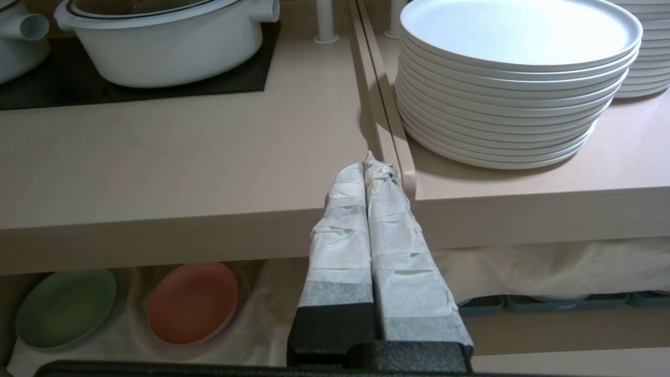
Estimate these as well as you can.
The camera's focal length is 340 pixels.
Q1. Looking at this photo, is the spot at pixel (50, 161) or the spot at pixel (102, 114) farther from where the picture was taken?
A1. spot at pixel (102, 114)

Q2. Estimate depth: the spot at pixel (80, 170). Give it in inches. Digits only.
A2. 16

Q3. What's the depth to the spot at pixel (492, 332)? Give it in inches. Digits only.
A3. 27

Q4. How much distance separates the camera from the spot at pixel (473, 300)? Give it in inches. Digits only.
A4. 28

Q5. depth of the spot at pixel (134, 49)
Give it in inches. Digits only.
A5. 20

